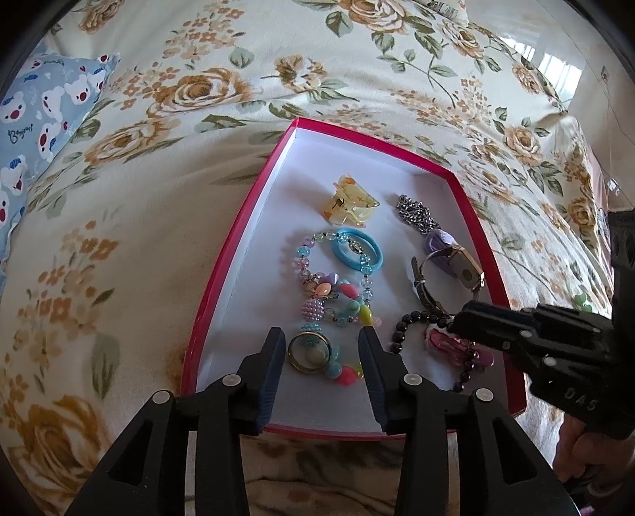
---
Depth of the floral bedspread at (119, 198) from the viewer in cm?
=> It's about 17.9 centimetres away.
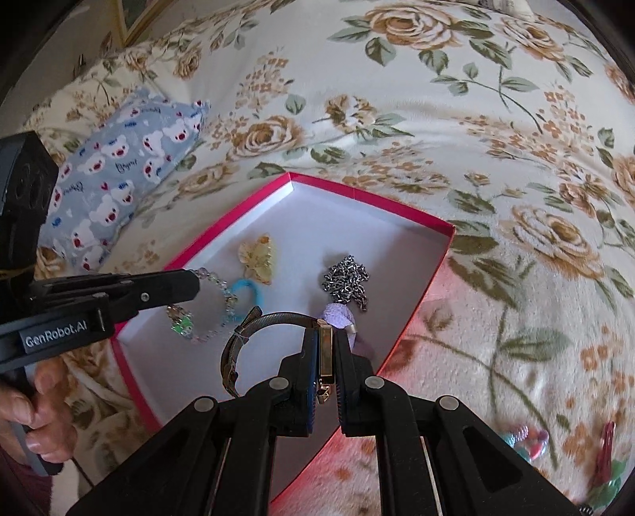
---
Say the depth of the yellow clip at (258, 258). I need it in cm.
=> That's 21.1 centimetres.
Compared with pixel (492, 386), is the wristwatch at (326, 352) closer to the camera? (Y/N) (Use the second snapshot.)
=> Y.
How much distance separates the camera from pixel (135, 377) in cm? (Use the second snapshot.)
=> I'd estimate 15.8 centimetres.
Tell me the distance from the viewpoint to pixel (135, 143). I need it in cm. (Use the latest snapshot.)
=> Approximately 39.5 centimetres.
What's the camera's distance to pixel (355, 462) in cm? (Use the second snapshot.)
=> Looks like 11.5 centimetres.
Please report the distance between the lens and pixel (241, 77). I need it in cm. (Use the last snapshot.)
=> The depth is 41.5 centimetres.
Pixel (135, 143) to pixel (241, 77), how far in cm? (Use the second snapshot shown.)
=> Around 29.6 centimetres, point to point.
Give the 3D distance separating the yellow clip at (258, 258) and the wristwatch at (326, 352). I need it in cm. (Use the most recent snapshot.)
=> Around 12.9 centimetres, point to point.
